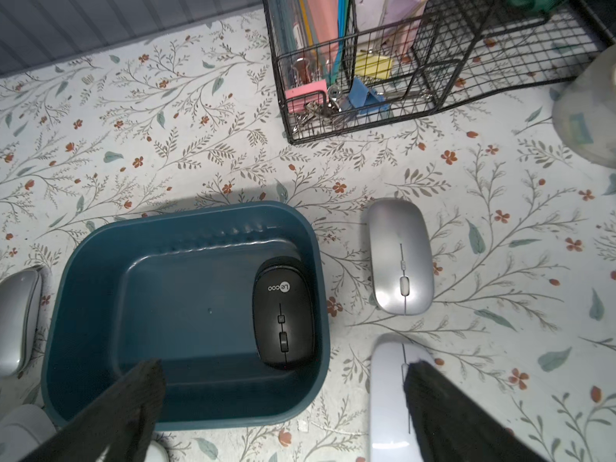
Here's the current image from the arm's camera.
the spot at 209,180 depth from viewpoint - 0.32 m
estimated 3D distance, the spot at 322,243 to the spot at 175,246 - 0.16 m
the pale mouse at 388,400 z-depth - 0.22 m
